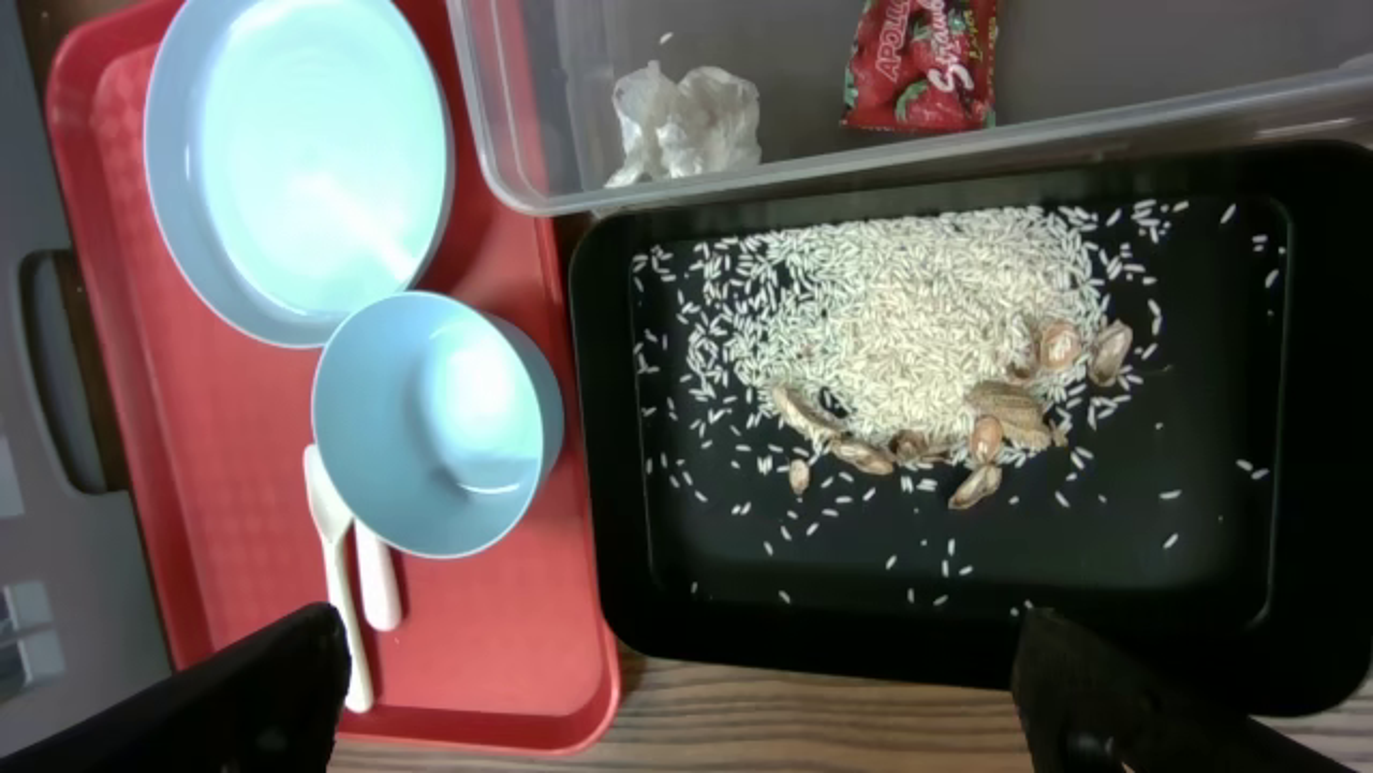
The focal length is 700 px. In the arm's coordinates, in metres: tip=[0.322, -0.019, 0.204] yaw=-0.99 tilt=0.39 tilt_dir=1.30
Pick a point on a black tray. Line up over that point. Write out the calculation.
Black tray: at (1236, 608)
Spot straight below the gripper: (812, 401)
Error right in the picture ≈ 0.163 m
Error up in the picture ≈ -0.072 m
Picture right, in the arm's axes = (cos(yaw), sin(yaw)) = (cos(-0.99), sin(-0.99)) = (0.549, -0.836)
Picture up, in the arm's axes = (-sin(yaw), cos(yaw)) = (0.836, 0.549)
Move = error right · picture right + error up · picture up = 0.163 · (0.549, -0.836) + (-0.072) · (0.836, 0.549) = (0.029, -0.176) m
New position = tip + move = (0.322, -0.019) + (0.029, -0.176) = (0.351, -0.195) m
Length of the move = √(0.029² + (-0.176)²) = 0.178 m
Lined up already (within 0.02 m)? 0.178 ≥ 0.02, so no
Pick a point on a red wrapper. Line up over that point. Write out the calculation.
Red wrapper: at (923, 63)
Spot straight below the gripper: (812, 401)
Error right in the picture ≈ 0.039 m
Error up in the picture ≈ 0.130 m
Picture right, in the arm's axes = (cos(yaw), sin(yaw)) = (cos(-0.99), sin(-0.99)) = (0.549, -0.836)
Picture up, in the arm's axes = (-sin(yaw), cos(yaw)) = (0.836, 0.549)
Move = error right · picture right + error up · picture up = 0.039 · (0.549, -0.836) + 0.130 · (0.836, 0.549) = (0.130, 0.039) m
New position = tip + move = (0.322, -0.019) + (0.130, 0.039) = (0.452, 0.020) m
Length of the move = √(0.130² + 0.039²) = 0.136 m
Lined up already (within 0.02 m)? 0.136 ≥ 0.02, so no
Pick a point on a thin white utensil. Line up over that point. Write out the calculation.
Thin white utensil: at (335, 567)
Spot straight below the gripper: (812, 401)
Error right in the picture ≈ -0.259 m
Error up in the picture ≈ -0.108 m
Picture right, in the arm's axes = (cos(yaw), sin(yaw)) = (cos(-0.99), sin(-0.99)) = (0.549, -0.836)
Picture up, in the arm's axes = (-sin(yaw), cos(yaw)) = (0.836, 0.549)
Move = error right · picture right + error up · picture up = -0.259 · (0.549, -0.836) + (-0.108) · (0.836, 0.549) = (-0.232, 0.157) m
New position = tip + move = (0.322, -0.019) + (-0.232, 0.157) = (0.090, 0.138) m
Length of the move = √((-0.232)² + 0.157²) = 0.280 m
Lined up already (within 0.02 m)? 0.280 ≥ 0.02, so no
